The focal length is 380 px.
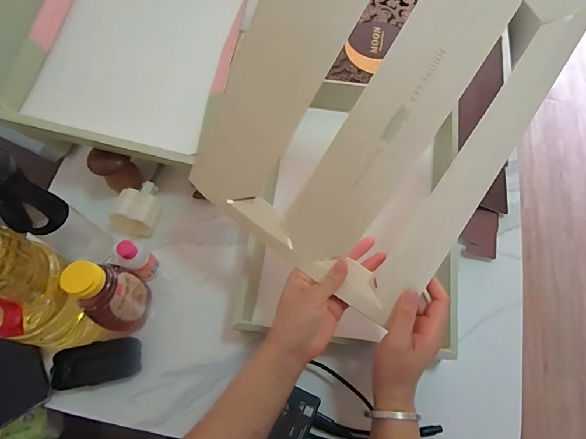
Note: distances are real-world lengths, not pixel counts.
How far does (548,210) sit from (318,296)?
136.9cm

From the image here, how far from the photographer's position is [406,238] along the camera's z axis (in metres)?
0.419

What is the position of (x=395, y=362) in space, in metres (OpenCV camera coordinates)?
(0.106, 0.148, 0.385)

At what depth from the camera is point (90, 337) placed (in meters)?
0.533

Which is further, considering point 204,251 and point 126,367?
point 204,251

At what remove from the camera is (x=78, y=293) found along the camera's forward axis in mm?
425

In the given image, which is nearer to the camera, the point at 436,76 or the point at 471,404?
the point at 436,76

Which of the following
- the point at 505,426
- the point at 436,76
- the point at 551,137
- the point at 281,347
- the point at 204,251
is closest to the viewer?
the point at 436,76

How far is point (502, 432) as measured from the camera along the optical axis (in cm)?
45.9

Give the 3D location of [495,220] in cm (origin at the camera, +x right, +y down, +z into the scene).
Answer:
(32.5, 0.2, 59.2)

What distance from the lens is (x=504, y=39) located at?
1.098 feet

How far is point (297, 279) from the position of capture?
42.3cm

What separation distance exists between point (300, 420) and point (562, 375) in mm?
1135

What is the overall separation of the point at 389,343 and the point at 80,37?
70.5 centimetres

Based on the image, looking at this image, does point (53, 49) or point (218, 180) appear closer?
point (218, 180)

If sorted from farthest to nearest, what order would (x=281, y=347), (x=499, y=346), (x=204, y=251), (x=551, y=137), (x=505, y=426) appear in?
(x=551, y=137), (x=204, y=251), (x=499, y=346), (x=505, y=426), (x=281, y=347)

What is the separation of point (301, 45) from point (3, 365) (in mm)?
560

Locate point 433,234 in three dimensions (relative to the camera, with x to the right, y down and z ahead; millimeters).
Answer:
(150, 16, 397)

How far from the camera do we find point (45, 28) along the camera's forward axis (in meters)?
0.612

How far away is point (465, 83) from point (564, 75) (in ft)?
6.098

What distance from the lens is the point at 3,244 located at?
0.436 metres

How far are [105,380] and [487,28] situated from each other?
0.599m

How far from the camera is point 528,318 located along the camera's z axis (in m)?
1.248
